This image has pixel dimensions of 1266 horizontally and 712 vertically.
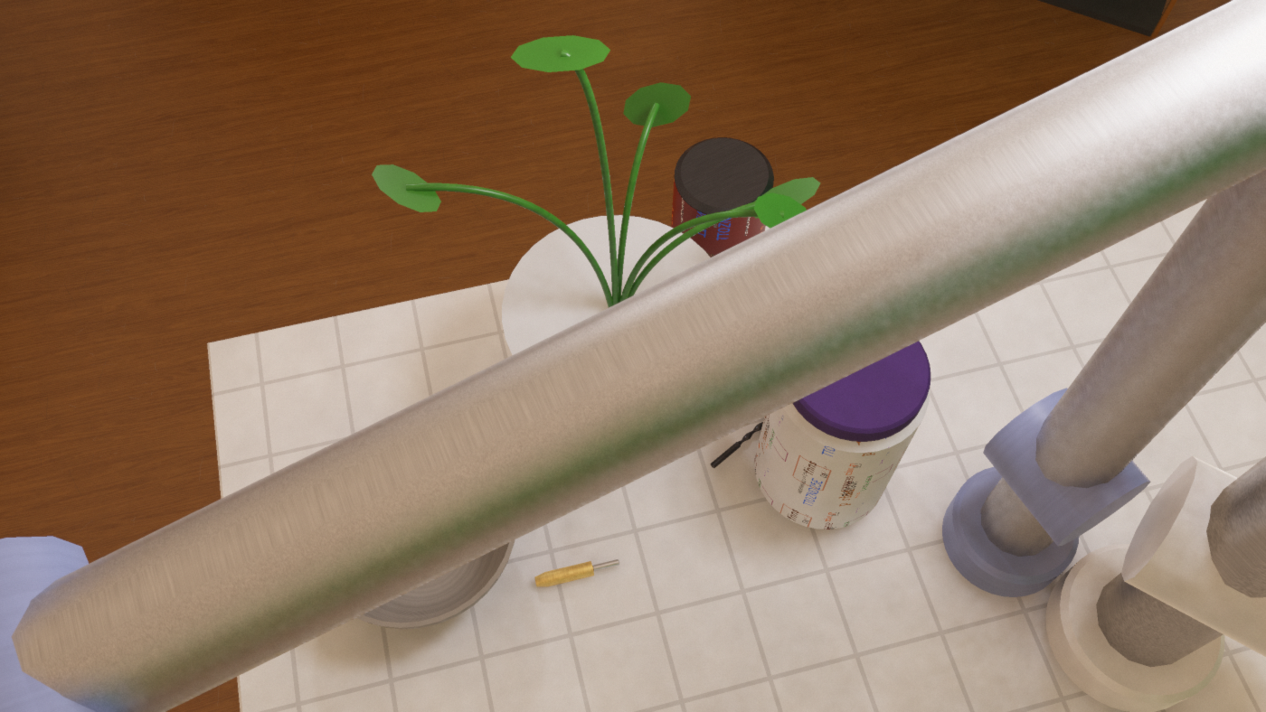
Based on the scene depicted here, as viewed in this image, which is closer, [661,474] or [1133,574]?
[1133,574]

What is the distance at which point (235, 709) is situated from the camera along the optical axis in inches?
60.61

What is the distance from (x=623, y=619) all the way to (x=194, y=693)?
435mm

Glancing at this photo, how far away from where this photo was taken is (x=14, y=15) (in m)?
2.154

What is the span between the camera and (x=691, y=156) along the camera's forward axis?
0.752m

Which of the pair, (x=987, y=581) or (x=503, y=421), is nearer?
(x=503, y=421)

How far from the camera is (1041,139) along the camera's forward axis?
11.89 inches

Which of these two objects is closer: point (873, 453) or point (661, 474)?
point (873, 453)

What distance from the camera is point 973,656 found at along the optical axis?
0.716m

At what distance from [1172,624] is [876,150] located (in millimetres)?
1488

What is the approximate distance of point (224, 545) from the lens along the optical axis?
302mm

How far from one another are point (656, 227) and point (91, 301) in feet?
4.736

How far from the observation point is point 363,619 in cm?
67.2

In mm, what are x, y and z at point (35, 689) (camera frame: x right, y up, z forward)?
(-157, -88, 297)

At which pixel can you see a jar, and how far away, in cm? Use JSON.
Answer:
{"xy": [843, 441], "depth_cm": 63.9}

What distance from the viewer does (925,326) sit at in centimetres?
31.0

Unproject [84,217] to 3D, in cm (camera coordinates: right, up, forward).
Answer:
(-93.5, 23.7, 193.0)

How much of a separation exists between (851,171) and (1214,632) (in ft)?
4.786
